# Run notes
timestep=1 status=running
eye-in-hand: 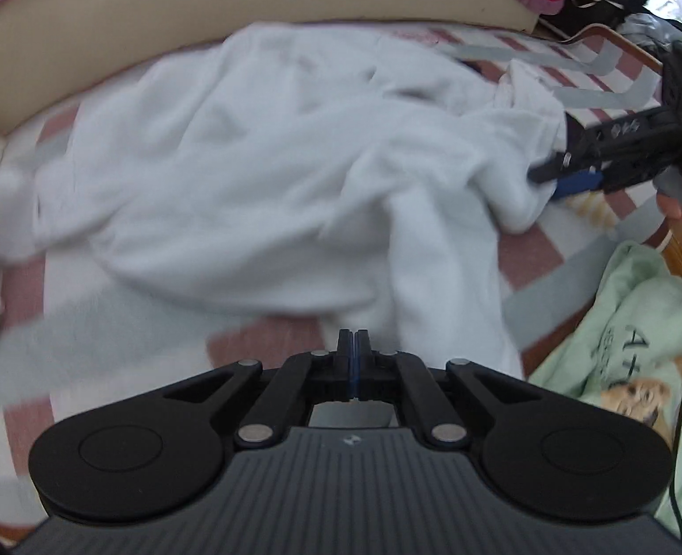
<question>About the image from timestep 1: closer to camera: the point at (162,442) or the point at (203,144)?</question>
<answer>point at (162,442)</answer>
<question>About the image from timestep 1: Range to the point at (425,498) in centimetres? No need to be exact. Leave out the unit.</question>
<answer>4</answer>
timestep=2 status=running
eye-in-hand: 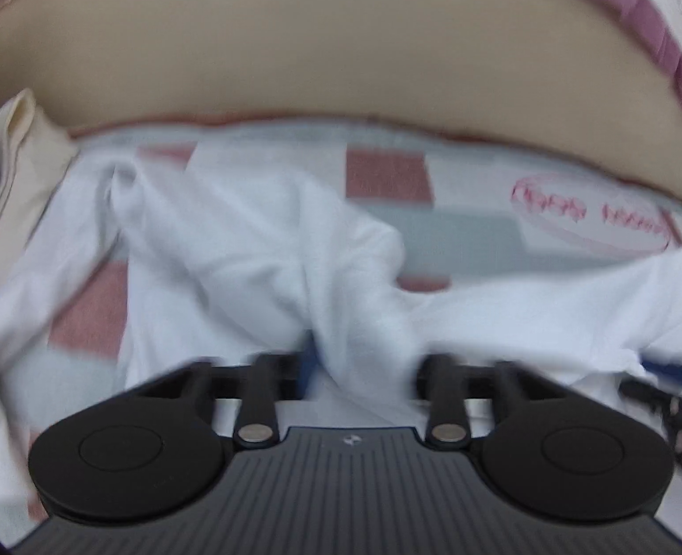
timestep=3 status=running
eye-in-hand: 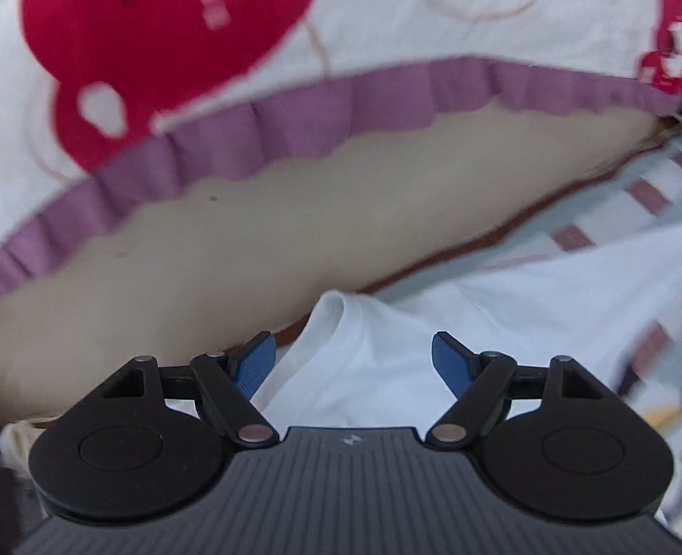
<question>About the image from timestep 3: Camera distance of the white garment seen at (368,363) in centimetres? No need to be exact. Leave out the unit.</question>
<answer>30</answer>
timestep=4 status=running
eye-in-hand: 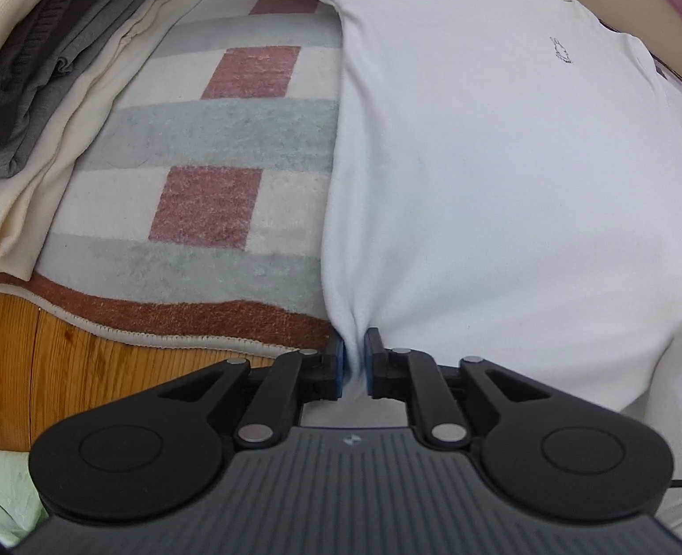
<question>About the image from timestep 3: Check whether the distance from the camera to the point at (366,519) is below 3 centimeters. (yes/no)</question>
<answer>no</answer>
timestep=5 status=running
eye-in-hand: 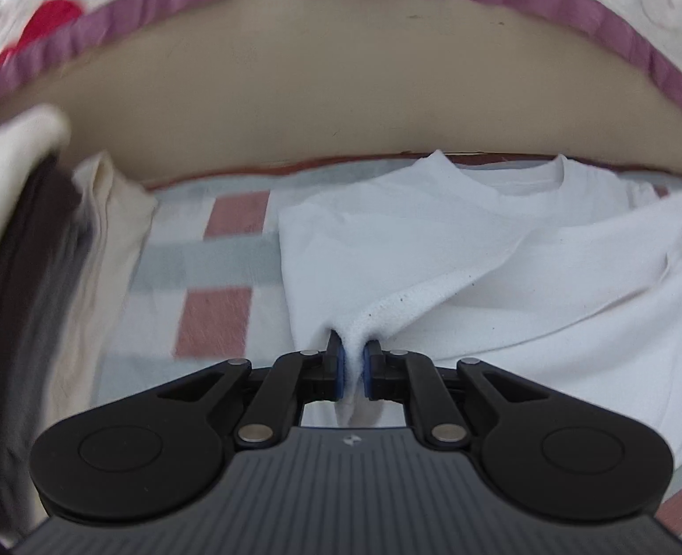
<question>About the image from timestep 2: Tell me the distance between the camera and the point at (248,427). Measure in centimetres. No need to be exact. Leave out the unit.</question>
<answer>6</answer>
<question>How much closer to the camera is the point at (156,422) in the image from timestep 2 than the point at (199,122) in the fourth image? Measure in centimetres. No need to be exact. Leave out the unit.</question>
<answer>15</answer>
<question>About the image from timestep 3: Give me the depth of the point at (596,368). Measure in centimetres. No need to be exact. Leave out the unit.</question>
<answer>26</answer>
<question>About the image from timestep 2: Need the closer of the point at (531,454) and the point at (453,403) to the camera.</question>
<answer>point at (531,454)</answer>
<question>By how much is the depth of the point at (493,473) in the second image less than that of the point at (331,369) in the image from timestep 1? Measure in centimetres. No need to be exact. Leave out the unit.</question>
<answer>6</answer>
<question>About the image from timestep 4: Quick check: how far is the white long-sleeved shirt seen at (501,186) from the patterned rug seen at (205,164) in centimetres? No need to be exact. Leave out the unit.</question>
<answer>19</answer>
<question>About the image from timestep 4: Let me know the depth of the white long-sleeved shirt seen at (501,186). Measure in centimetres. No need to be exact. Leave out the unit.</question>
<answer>19</answer>
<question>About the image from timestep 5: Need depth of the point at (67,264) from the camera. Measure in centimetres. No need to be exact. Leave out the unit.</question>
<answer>24</answer>
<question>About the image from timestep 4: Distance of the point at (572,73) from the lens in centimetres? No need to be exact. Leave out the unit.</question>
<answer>22</answer>
